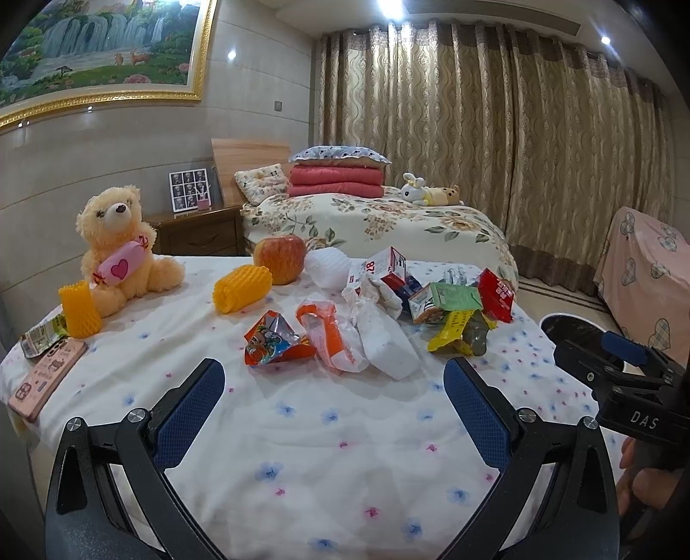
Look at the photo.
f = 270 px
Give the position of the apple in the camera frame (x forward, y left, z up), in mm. (407, 81, 38)
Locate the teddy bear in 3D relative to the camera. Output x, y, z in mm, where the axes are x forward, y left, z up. (323, 343, 60)
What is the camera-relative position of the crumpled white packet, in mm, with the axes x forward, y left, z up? (216, -47, -52)
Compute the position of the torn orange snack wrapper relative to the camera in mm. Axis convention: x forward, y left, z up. (252, 55, -56)
